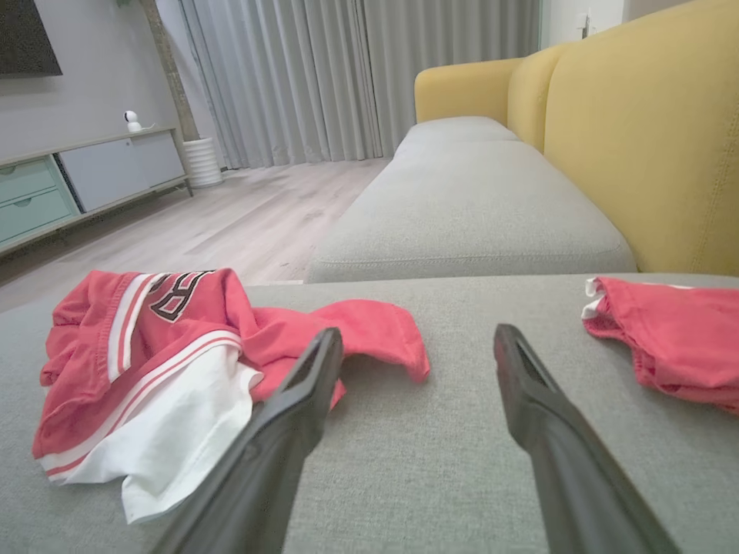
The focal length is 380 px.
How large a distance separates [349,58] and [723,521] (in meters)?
3.863

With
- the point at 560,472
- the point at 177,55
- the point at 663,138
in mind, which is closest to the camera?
the point at 560,472

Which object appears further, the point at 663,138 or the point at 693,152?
the point at 663,138

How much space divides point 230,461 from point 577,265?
1.925ft

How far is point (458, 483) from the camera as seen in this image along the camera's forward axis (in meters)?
0.197

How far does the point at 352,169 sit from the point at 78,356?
3.168 metres

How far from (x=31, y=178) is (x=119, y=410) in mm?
2301

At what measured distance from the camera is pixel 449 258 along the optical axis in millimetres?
592

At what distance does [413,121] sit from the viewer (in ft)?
11.602

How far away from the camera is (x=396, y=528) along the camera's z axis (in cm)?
18.2

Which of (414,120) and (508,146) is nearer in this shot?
(508,146)

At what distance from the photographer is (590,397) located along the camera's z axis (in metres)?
0.233

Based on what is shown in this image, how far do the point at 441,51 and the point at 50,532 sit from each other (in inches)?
147.61

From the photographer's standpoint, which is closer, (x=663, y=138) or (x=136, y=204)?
(x=663, y=138)

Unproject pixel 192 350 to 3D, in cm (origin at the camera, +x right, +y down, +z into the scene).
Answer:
(-12.7, 5.3, 28.3)

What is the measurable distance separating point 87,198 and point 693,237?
2.676 meters

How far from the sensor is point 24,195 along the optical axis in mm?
1934

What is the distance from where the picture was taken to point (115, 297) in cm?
30.6

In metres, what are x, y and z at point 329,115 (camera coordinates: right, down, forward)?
(-0.357, -1.492, 3.681)

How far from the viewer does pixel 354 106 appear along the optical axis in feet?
11.794

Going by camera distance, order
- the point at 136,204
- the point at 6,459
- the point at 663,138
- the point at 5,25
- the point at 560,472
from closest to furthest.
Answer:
the point at 560,472 < the point at 6,459 < the point at 663,138 < the point at 5,25 < the point at 136,204

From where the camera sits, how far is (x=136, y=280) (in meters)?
0.326

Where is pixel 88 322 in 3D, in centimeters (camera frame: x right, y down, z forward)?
(-19.6, 3.3, 28.1)
